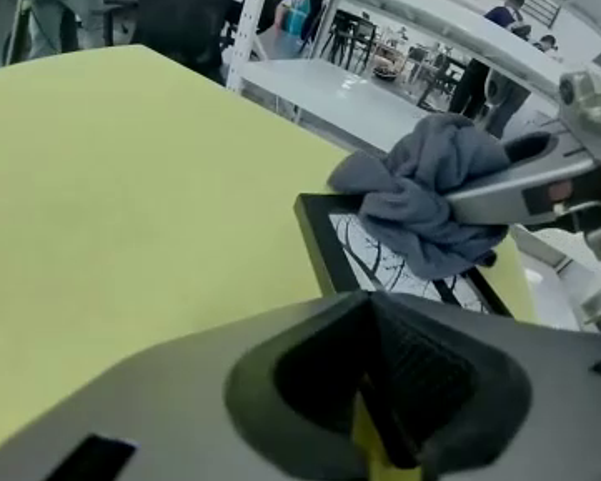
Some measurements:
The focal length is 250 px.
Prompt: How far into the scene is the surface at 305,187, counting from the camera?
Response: about 0.206 meters

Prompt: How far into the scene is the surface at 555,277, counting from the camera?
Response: about 1.163 meters

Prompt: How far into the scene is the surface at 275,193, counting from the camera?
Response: about 0.194 meters

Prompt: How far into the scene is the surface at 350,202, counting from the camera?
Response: about 0.168 meters

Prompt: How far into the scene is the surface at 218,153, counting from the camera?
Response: about 0.206 meters

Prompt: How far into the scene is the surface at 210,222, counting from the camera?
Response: about 0.163 meters

